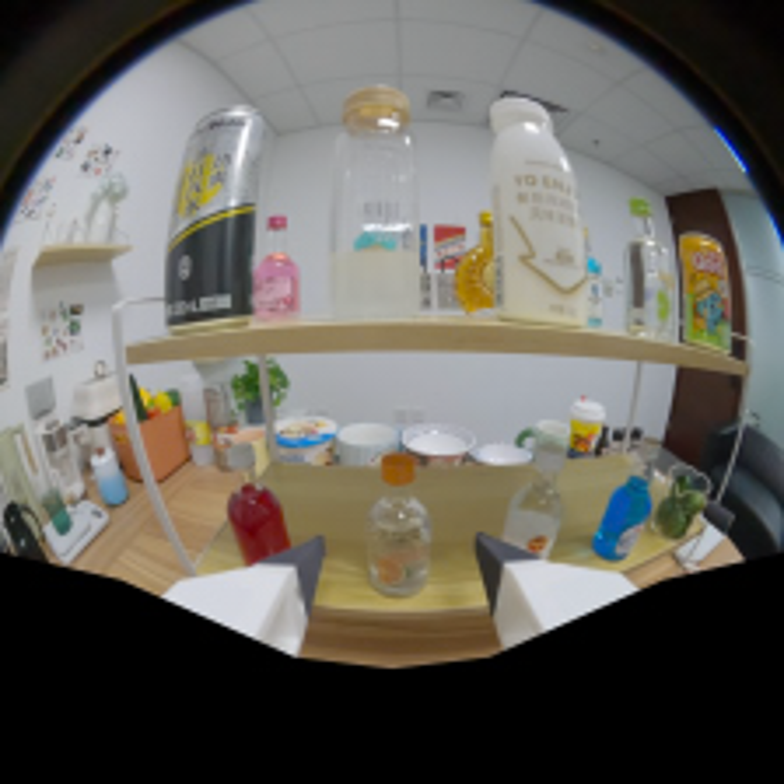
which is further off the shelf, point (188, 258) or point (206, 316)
point (188, 258)
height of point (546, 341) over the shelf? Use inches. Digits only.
6.5
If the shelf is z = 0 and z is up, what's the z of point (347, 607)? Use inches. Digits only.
0.0
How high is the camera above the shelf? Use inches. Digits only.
6.8
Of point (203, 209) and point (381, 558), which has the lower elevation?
point (381, 558)
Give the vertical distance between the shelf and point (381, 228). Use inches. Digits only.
8.4
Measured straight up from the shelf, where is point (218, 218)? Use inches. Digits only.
9.0
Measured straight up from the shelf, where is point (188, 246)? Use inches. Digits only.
8.5
